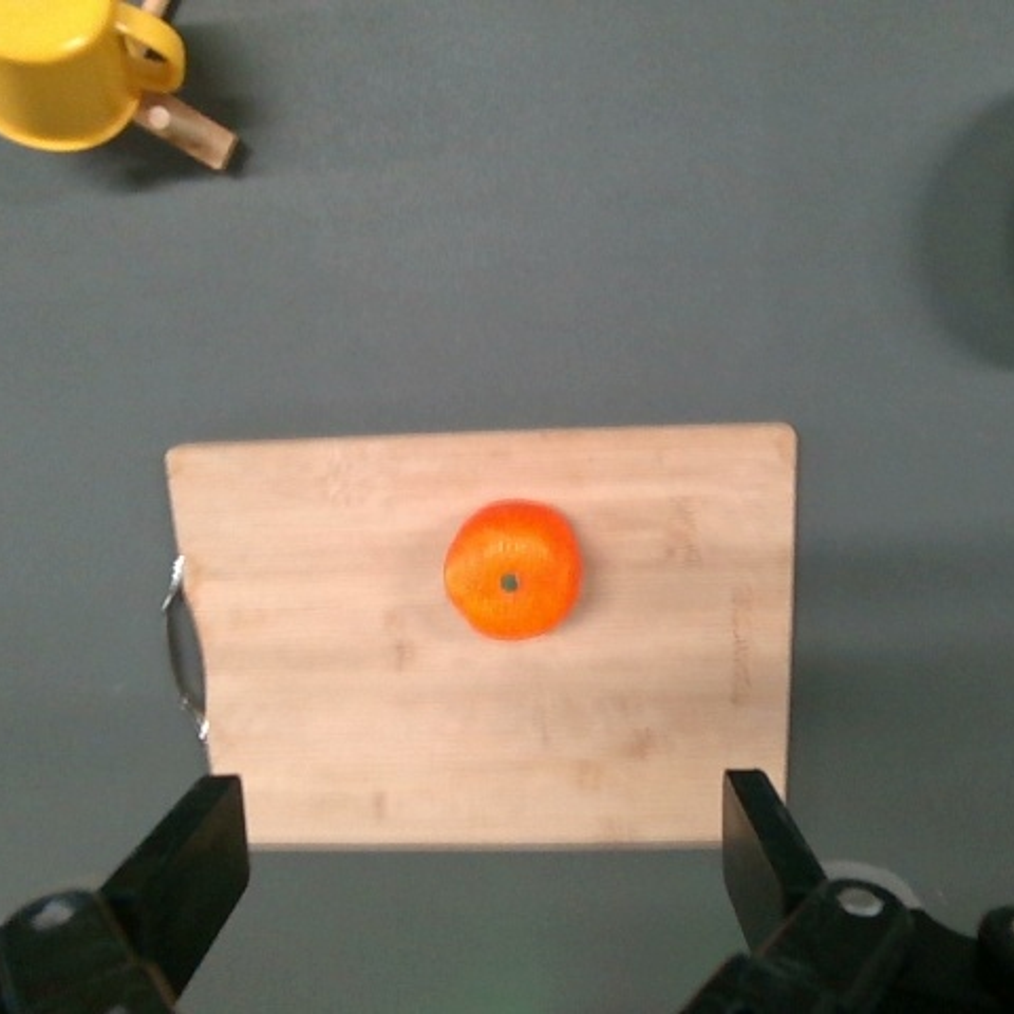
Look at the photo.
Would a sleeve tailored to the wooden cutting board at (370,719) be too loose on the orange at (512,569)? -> Yes.
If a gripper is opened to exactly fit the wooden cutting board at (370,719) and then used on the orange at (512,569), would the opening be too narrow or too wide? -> Too wide.
